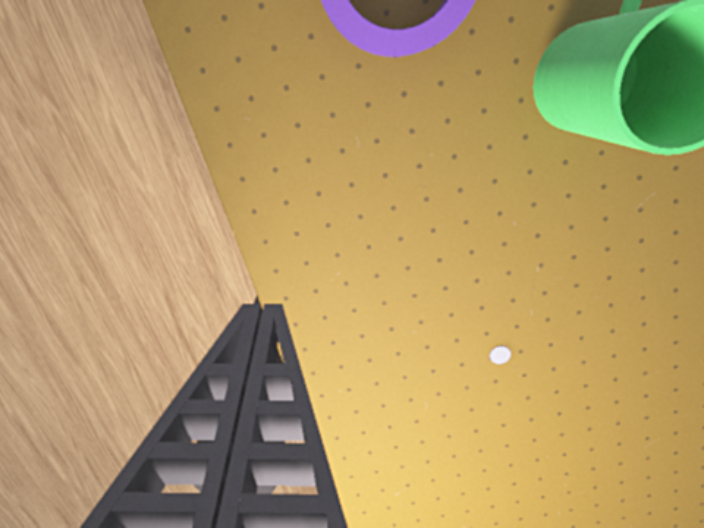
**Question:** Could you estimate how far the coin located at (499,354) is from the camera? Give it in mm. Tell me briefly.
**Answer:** Close to 413 millimetres.

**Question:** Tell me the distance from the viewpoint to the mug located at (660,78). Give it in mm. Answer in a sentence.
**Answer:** It's about 298 millimetres away.

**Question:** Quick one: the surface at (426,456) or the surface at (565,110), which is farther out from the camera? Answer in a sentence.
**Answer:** The surface at (426,456) is farther.

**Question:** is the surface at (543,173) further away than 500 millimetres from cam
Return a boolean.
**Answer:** False

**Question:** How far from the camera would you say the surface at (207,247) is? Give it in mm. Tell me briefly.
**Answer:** About 1316 millimetres from the camera.

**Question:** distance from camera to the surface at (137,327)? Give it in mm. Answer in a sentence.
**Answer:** The camera is 1417 millimetres from the surface at (137,327).

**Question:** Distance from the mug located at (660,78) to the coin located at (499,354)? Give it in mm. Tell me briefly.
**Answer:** roughly 241 millimetres

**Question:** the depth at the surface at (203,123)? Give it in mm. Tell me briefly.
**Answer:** 335 millimetres, roughly.

